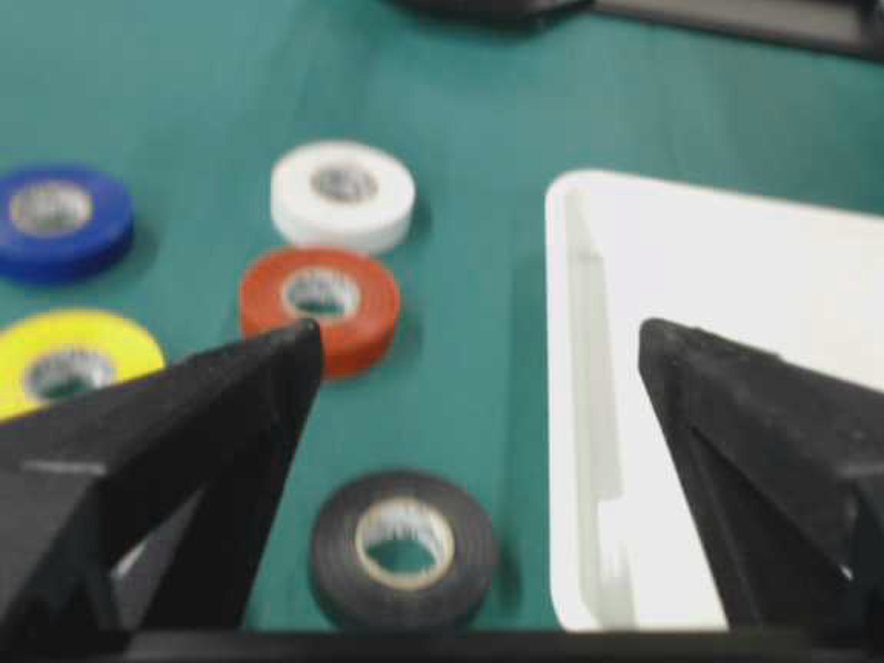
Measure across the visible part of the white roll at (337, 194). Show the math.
Real span ≈ 7.3 cm
Edge pixels: (272, 187), (413, 204)
Span in pixels = √((413 − 272)² + (204 − 187)²) = 142 px
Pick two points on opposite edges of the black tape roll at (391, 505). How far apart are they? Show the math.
Real span ≈ 6.8 cm
Edge pixels: (312, 550), (497, 550)
Span in pixels = 497 − 312 = 185 px
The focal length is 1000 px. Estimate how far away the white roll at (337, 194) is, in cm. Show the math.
Depth = focal length × real span ÷ span in pixels = 1000 × 7.3 ÷ 142 = 51.4 cm
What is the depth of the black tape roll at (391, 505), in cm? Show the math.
Depth = focal length × real span ÷ span in pixels = 1000 × 6.8 ÷ 185 = 36.8 cm
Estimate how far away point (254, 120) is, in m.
0.60
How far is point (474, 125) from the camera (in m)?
0.64
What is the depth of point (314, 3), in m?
0.72
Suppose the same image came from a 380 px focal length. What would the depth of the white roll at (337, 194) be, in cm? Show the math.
Depth = focal length × real span ÷ span in pixels = 380 × 7.3 ÷ 142 = 19.5 cm
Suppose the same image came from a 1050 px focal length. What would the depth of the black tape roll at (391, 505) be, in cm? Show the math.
Depth = focal length × real span ÷ span in pixels = 1050 × 6.8 ÷ 185 = 38.6 cm
